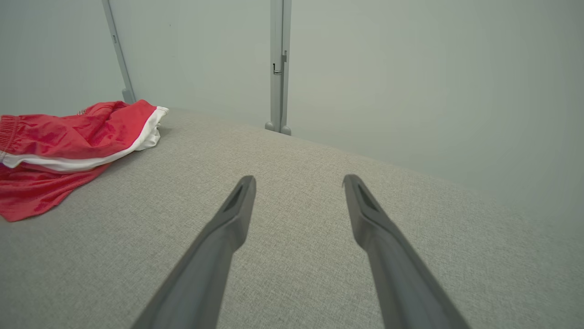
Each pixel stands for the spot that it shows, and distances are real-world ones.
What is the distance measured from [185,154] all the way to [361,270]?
29.9 cm

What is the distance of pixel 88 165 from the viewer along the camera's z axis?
0.948 feet

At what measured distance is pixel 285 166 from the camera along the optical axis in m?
0.344

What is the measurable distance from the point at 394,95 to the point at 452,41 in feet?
0.533

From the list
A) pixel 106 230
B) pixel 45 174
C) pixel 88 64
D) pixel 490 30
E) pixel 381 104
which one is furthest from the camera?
pixel 88 64

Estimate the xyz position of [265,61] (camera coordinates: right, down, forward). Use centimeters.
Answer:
(-8.1, -32.7, 72.3)

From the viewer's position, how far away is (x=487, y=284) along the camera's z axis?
7.95 inches

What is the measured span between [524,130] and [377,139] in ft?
1.061

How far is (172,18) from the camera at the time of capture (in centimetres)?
80.0

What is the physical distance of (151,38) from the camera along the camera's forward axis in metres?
0.893

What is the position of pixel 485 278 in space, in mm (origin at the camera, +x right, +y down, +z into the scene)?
(186, 110, 207)

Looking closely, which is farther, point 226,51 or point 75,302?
point 226,51

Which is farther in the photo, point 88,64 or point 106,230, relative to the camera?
point 88,64

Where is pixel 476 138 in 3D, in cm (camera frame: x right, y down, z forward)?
(45.2, -6.2, 53.9)

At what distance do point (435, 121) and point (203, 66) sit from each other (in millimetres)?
792

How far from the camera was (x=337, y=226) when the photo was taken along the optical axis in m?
0.247

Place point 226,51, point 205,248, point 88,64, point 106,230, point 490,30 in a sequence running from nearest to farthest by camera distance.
1. point 205,248
2. point 106,230
3. point 490,30
4. point 226,51
5. point 88,64

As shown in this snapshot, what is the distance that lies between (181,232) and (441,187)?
36.2 cm

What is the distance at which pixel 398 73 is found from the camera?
56.5cm

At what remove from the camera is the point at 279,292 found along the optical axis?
0.610ft

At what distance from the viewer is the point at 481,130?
0.528m

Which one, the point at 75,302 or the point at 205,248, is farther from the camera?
the point at 75,302

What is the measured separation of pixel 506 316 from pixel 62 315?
0.371m
